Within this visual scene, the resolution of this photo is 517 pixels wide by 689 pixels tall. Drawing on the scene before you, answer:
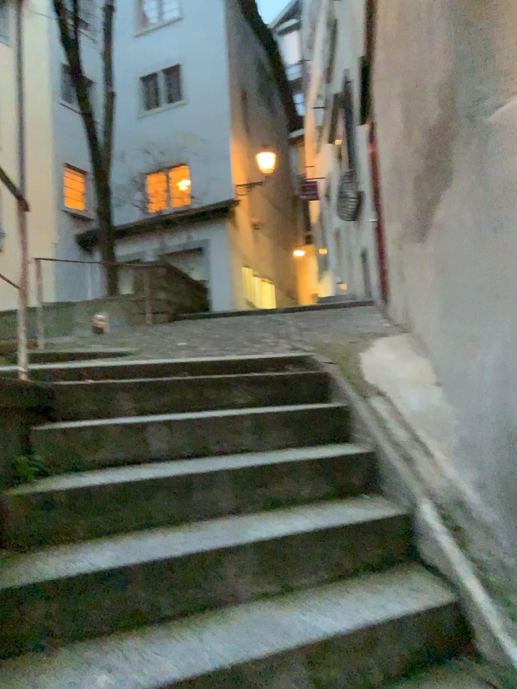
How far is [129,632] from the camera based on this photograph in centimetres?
157

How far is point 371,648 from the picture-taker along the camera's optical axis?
1.51m

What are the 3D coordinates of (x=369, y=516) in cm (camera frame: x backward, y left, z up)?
(-198, -39, -62)

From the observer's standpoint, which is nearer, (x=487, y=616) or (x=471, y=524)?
(x=487, y=616)

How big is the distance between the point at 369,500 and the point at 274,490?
0.36m

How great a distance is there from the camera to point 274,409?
2.67 meters

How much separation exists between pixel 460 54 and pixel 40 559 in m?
2.12

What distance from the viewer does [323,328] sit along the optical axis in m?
4.62

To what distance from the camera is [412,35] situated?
2854 millimetres

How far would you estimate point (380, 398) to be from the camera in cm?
279

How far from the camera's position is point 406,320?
12.7 ft

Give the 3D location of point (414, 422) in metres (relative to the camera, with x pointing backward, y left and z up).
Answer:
(-2.50, -0.69, -0.37)

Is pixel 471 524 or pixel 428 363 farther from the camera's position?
pixel 428 363

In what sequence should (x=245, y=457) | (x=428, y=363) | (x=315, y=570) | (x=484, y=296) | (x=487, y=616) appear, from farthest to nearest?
(x=428, y=363) → (x=245, y=457) → (x=484, y=296) → (x=315, y=570) → (x=487, y=616)

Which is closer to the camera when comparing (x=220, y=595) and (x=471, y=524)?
(x=220, y=595)

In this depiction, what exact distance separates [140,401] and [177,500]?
28.4 inches

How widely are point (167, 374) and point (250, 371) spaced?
0.47 m

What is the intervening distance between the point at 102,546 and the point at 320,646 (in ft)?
2.44

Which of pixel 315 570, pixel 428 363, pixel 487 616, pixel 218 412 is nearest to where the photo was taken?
pixel 487 616

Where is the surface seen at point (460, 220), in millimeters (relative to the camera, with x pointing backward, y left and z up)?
(-2186, -776, 445)

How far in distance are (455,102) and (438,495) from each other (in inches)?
56.0

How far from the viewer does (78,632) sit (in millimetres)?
1517

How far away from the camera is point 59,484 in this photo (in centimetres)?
189
